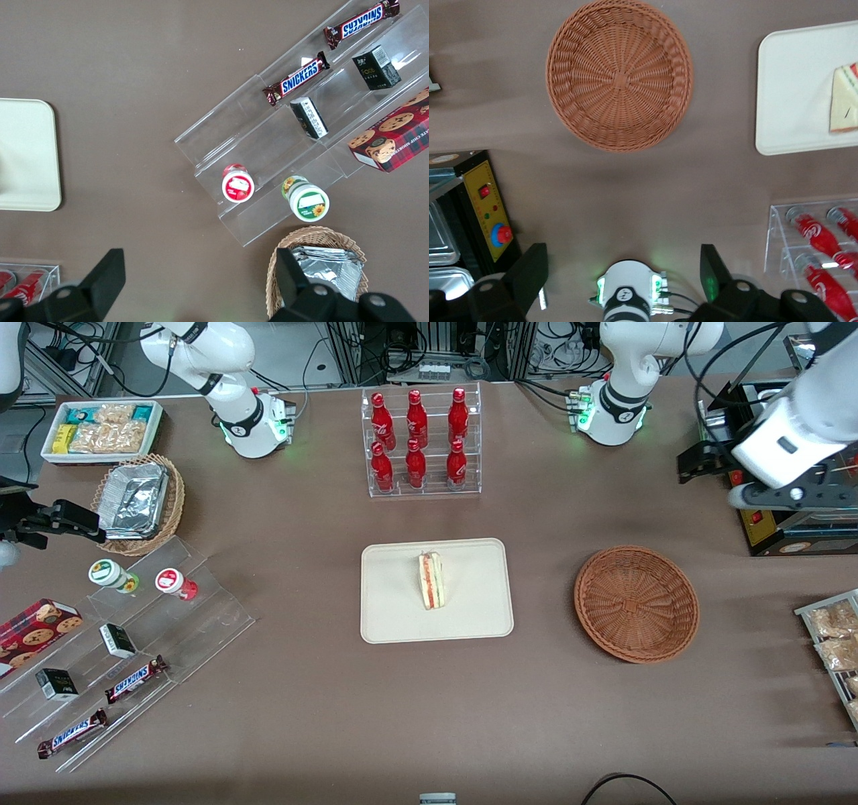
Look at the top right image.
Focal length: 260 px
Operator: I need the actual distance from the basket at (618,74) to the tray at (793,93), not the on-screen one.
Robot: 385 mm.
Operator: Give me the range from the camera to the spot at (798,56).
Robot: 541 mm.
Operator: What's the depth to the basket at (618,74)?
Robot: 547 mm.
Operator: depth from camera for the sandwich at (845,100)
Robot: 573 mm.
Operator: Is it the spot at (534,278) or the spot at (816,48) that's farther from the camera?
Robot: The spot at (816,48).
